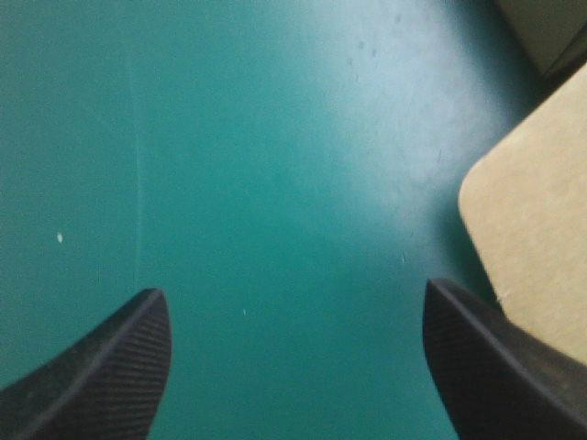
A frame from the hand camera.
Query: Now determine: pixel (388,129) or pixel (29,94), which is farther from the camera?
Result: pixel (29,94)
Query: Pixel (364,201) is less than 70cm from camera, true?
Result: Yes.
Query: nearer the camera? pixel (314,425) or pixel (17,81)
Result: Pixel (314,425), it seems.
